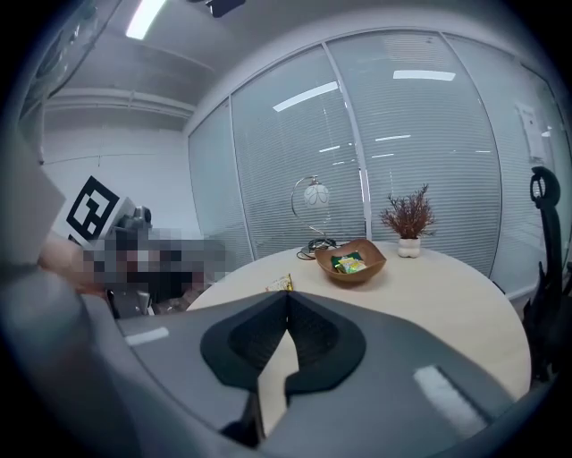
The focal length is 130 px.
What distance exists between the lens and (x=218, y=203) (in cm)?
149.2

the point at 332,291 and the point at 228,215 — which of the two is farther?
the point at 228,215

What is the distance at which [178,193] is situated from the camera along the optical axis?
1633 millimetres

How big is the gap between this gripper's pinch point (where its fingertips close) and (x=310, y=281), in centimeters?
38.6

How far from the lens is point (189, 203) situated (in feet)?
5.794

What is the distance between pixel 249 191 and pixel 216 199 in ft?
1.845

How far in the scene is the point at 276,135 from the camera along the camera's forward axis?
98.3 cm

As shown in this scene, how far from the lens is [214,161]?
138.7cm

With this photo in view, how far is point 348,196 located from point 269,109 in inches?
39.00

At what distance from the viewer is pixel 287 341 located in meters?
0.227

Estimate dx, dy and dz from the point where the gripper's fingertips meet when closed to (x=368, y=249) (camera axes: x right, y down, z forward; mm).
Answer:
(317, 37, 368)

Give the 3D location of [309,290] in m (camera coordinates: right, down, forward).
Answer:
(0.067, 0.205, 0.404)

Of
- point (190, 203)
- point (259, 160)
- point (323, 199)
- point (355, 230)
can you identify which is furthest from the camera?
point (190, 203)

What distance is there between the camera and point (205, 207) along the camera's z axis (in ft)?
5.447

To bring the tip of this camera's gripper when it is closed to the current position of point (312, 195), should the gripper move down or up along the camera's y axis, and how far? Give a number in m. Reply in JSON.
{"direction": "up", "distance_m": 0.196}

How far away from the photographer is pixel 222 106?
118.2cm

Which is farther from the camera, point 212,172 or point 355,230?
point 212,172

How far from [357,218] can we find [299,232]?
0.444 m

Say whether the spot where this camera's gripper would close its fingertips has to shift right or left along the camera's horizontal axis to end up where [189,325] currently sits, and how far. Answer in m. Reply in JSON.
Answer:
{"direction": "left", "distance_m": 0.037}

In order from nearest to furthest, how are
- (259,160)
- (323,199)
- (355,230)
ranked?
1. (323,199)
2. (355,230)
3. (259,160)

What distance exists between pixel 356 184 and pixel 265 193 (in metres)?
0.725

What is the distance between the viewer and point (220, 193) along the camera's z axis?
4.728 ft

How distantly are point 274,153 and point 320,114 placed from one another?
0.462 m

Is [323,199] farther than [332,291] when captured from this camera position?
Yes

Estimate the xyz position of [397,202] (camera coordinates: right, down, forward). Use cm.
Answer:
(47.2, -10.1, 49.0)

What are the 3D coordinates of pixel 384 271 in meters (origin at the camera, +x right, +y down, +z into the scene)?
(0.343, 0.162, 0.409)

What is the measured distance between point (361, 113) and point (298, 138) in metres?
0.471
